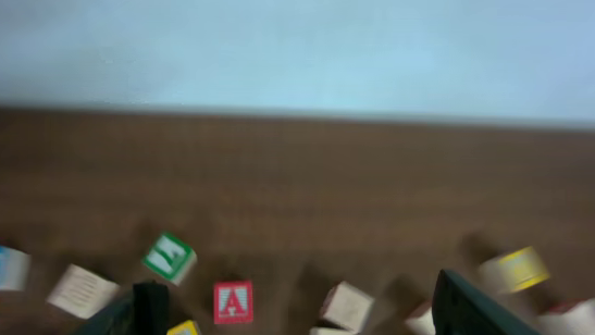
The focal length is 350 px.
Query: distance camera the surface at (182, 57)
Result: Around 30cm.
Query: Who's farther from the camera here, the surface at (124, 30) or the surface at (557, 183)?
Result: The surface at (557, 183).
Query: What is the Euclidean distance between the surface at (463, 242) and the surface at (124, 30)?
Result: Around 37cm.
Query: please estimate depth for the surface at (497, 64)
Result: Around 34cm.
